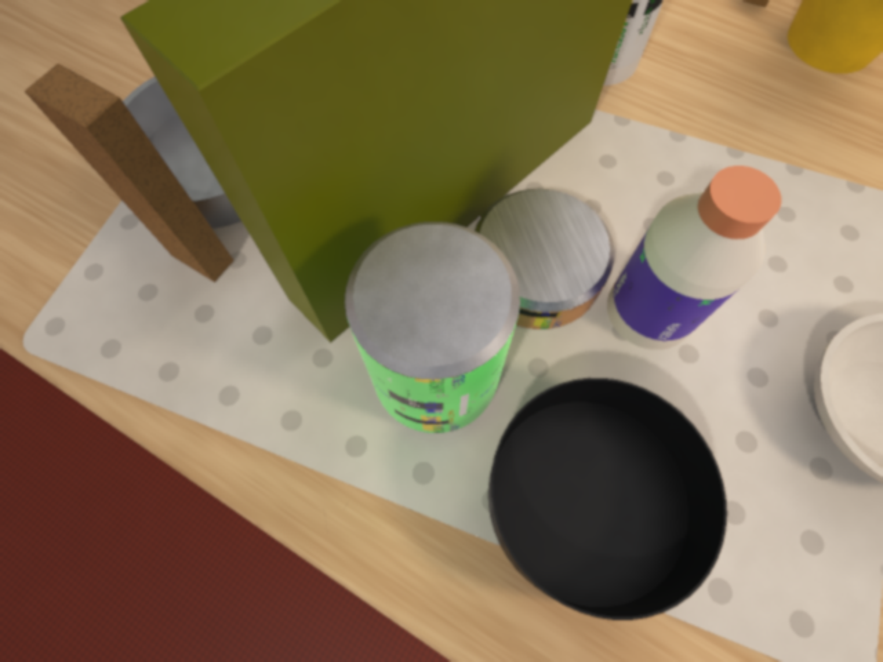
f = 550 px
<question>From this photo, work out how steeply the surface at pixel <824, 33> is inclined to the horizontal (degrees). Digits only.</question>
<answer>82</answer>
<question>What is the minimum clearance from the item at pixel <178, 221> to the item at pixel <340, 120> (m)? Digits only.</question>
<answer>0.048</answer>
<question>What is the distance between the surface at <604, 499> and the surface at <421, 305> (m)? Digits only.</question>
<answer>0.158</answer>
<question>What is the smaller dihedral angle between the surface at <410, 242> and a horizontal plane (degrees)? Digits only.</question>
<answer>0</answer>
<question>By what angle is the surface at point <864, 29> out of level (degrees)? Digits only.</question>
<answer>83</answer>
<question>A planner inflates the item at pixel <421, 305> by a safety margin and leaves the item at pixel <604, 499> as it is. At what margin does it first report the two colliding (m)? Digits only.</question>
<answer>0.017</answer>
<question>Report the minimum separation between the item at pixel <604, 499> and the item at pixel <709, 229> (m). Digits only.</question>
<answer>0.042</answer>
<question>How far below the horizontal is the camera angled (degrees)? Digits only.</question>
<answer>67</answer>
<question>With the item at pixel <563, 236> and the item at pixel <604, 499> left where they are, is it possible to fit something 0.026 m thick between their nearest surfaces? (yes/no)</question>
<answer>yes</answer>
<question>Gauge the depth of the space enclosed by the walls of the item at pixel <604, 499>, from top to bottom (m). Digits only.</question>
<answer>0.038</answer>
